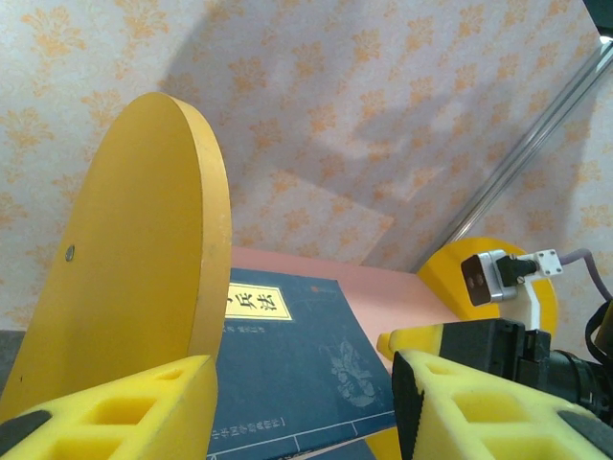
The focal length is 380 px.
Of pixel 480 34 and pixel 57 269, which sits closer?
pixel 57 269

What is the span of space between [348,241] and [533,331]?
22.10 inches

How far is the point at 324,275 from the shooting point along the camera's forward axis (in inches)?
16.44

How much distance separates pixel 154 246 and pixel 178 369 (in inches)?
3.39

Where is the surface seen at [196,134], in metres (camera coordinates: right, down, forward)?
(-0.042, -0.039, 0.151)

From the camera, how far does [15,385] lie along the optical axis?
0.305 metres

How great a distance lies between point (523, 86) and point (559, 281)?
0.391 metres

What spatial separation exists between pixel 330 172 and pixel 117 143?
1.598ft

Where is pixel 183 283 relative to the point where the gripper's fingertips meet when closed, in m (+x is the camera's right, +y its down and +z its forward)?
(-0.043, -0.016, 0.041)

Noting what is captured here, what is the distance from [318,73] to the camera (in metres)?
0.556

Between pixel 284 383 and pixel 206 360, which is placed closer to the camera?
pixel 206 360

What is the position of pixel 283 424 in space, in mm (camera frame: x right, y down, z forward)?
(-10, 104, 201)

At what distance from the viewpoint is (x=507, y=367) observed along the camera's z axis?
0.246m

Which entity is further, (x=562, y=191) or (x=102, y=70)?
(x=562, y=191)

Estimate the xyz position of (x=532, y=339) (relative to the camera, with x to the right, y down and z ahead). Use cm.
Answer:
(15.3, 7.2, 24.8)

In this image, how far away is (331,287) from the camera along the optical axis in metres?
0.338

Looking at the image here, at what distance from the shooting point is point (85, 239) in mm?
232

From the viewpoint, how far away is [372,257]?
873 mm

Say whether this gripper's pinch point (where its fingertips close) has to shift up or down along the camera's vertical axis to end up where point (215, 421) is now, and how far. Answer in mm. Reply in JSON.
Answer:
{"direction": "down", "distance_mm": 57}

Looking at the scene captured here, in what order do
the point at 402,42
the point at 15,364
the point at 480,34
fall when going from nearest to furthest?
the point at 15,364 < the point at 402,42 < the point at 480,34

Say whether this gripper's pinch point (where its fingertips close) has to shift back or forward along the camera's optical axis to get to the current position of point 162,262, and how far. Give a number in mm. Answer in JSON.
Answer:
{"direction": "forward", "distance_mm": 56}

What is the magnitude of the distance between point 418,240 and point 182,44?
664 millimetres

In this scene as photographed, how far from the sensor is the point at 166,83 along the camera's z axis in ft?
1.588

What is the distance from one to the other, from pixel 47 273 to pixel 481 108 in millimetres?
814

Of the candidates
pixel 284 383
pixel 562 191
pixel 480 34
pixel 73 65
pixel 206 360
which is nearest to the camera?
pixel 206 360

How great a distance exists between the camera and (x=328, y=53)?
543 millimetres

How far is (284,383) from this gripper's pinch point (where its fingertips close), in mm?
142
